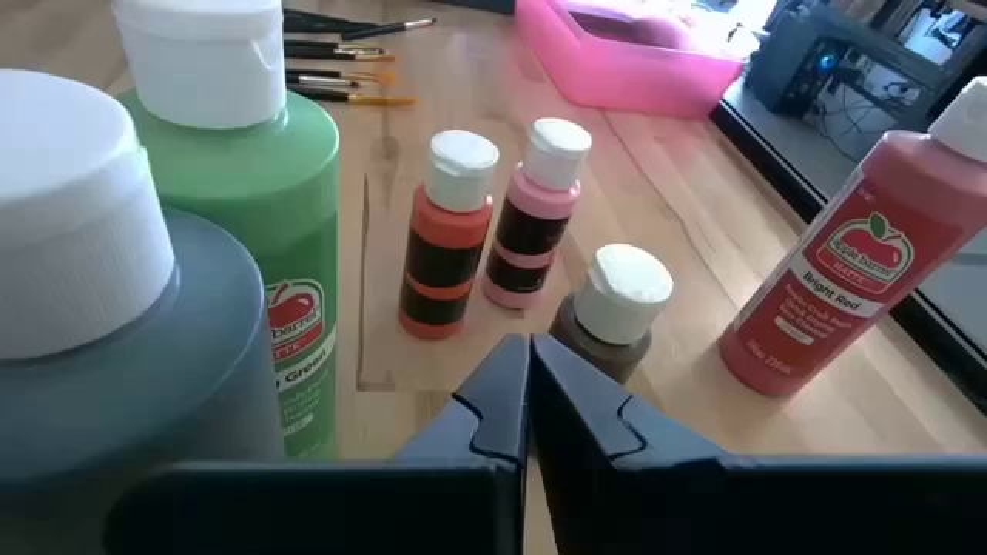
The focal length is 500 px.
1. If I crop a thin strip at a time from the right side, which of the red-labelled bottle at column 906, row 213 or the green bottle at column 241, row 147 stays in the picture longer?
The green bottle
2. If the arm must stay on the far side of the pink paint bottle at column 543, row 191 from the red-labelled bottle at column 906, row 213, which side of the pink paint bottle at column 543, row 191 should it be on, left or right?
Left
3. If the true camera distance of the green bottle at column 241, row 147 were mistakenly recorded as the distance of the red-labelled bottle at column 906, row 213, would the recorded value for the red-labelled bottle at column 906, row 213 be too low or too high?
Too low
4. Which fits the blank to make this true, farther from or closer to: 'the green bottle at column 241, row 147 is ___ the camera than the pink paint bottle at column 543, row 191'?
Closer to
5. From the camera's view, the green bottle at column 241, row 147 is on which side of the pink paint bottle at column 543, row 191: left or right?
Left
